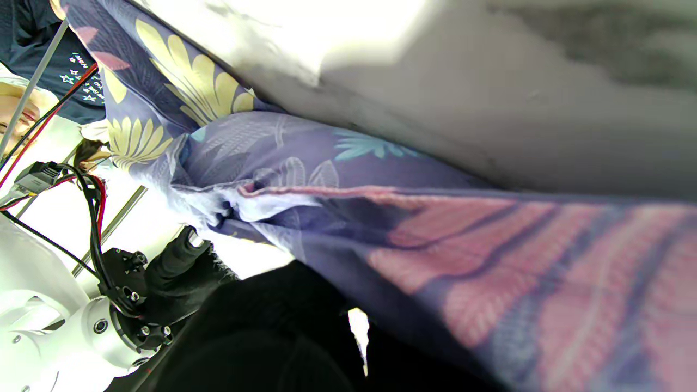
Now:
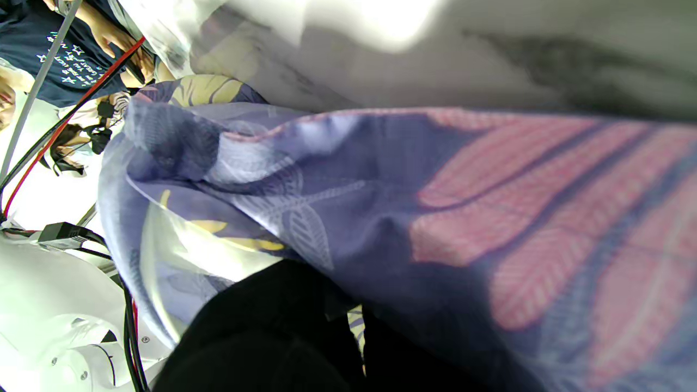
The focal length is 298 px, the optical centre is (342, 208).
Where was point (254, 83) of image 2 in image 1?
[265, 88]
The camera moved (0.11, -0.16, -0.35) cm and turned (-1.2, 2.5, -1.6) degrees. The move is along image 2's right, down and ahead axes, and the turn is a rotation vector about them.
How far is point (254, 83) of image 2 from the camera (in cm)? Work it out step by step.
Same point in image 1: (265, 88)
Lens distortion: small
With the camera's turn undone = (265, 88) rotated by (1.2, -2.5, 1.6) degrees = (254, 77)
Disparity in y = 77 - 83 = -6 px, too small to triangulate
Depth by eye ~ 14.7 cm
